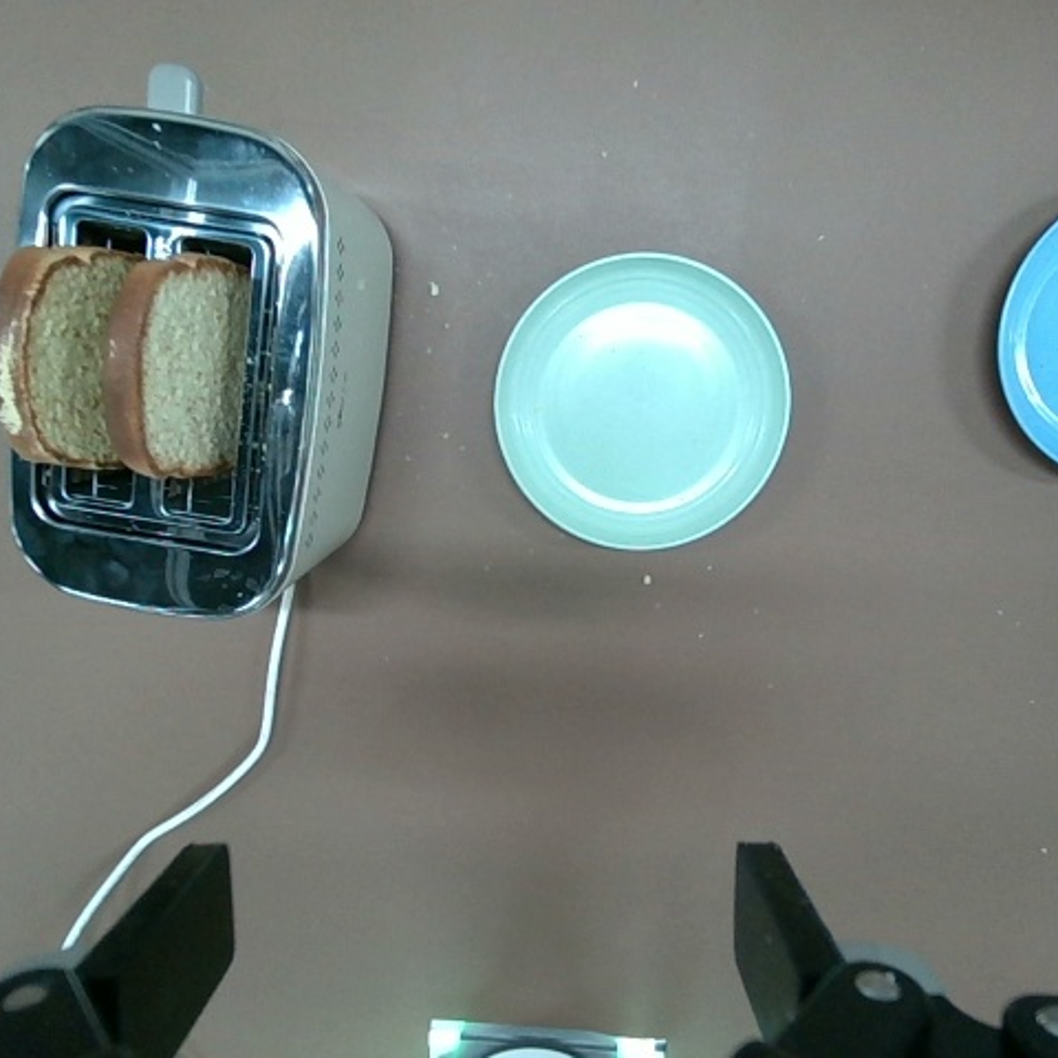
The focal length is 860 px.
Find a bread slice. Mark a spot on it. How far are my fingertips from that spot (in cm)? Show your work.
Where the fingertips would meet: pixel (487, 861), depth ≈ 16.4 cm
Bread slice: pixel (173, 391), depth ≈ 39.5 cm
Ahead = object depth − fingertip depth = 39.5 − 16.4 = 23.1 cm
Right of the fingertips ≈ -16.1 cm
Down from the fingertips ≈ -13.1 cm
Total distance = √(ahead² + right² + down²) = √(23.1² + (-16.1)² + (-13.1)²) = 31.1 cm
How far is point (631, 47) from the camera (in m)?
0.55
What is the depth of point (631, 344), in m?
0.58
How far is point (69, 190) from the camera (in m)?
0.41
